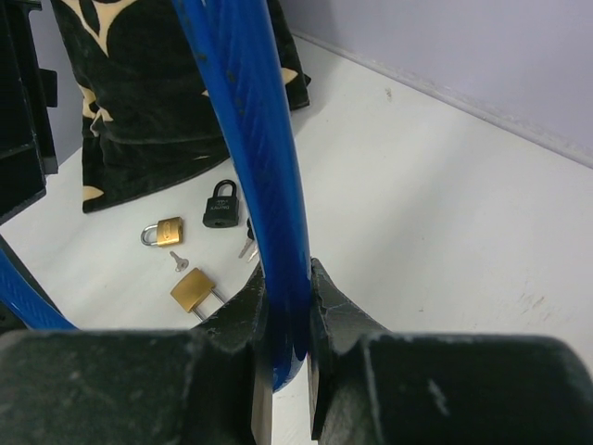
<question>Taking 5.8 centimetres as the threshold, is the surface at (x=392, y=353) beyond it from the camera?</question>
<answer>No.</answer>
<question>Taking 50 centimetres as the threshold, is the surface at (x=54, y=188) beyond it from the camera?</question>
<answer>Yes.</answer>
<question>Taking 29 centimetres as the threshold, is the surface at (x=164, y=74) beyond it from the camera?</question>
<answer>Yes.</answer>
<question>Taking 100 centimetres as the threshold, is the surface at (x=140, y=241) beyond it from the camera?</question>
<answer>No.</answer>
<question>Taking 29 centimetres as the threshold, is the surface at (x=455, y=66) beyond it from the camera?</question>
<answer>Yes.</answer>
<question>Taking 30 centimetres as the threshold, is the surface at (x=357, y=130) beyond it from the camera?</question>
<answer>Yes.</answer>
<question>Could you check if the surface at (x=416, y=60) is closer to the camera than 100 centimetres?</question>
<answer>Yes.</answer>
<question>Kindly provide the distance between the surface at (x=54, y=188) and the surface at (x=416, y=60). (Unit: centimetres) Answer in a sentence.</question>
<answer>The distance separating the surface at (x=54, y=188) and the surface at (x=416, y=60) is roughly 72.8 centimetres.</answer>
